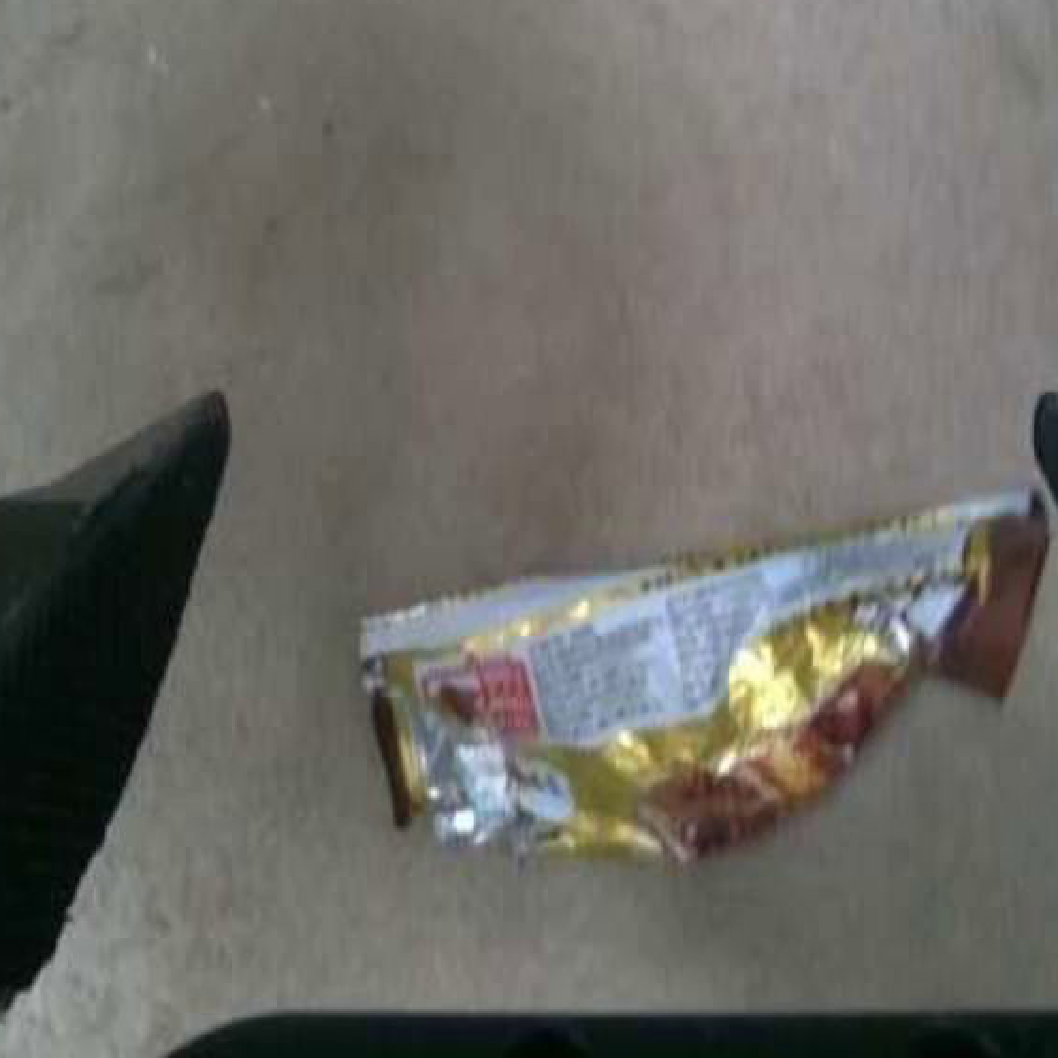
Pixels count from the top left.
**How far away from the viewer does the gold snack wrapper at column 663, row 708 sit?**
28.0 centimeters

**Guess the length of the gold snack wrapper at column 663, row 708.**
19.6 centimeters

